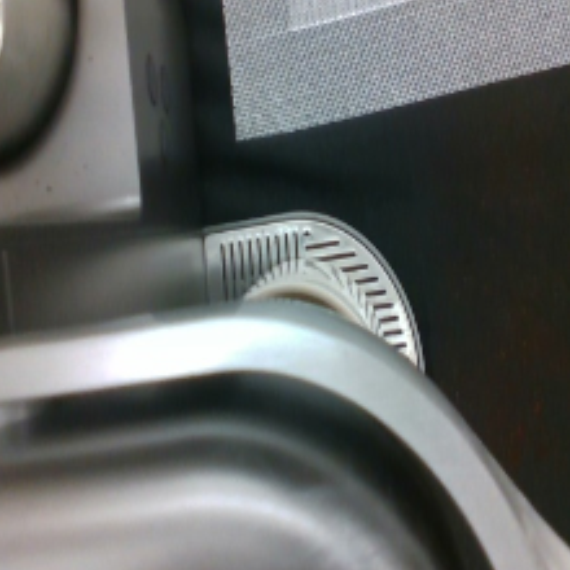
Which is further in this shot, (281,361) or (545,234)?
(545,234)

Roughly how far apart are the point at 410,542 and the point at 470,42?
327 millimetres

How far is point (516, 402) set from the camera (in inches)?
15.79

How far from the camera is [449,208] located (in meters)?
0.399

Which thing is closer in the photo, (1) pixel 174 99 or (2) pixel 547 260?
(1) pixel 174 99

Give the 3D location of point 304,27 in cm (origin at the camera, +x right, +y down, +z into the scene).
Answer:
(1.2, -10.9, 40.4)

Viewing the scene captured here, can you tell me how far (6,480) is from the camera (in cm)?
11.4

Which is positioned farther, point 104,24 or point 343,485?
point 104,24

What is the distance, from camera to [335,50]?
15.84 inches

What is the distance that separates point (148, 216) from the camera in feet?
0.951

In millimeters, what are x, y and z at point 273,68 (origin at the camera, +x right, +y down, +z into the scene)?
(-7, -92, 406)

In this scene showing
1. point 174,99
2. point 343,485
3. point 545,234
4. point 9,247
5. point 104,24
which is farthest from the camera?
point 545,234

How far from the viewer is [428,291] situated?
403mm

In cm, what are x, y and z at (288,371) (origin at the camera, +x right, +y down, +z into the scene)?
(0.1, 1.1, 11.9)

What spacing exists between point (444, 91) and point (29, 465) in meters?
0.332

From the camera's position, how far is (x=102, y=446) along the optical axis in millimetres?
118

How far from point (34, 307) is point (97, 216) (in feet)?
0.335

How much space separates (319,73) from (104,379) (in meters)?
0.303

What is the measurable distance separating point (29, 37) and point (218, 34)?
17.0 cm

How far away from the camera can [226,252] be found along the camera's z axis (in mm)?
392

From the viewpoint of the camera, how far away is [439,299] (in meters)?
0.402

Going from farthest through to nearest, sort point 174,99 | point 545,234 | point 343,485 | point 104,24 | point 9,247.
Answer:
point 545,234 → point 174,99 → point 104,24 → point 9,247 → point 343,485

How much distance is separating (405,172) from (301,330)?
0.295 meters
